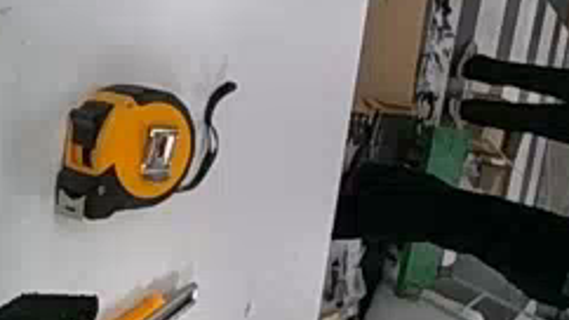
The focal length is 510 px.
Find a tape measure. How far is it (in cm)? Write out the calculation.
Position in the image: (130, 132)
Opposite edges: (145, 87), (148, 205)
Size in the image = √((148 - 145)² + (205 - 87)²) = 118 px
Actual size ≈ 7.2 cm
Depth = focal length × actual size / size in the image = 510 × 7.2 / 118 = 31.1 cm
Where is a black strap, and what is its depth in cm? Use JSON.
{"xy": [229, 85], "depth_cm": 38.5}
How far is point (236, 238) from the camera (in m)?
0.45
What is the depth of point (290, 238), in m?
0.52
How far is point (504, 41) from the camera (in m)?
3.74
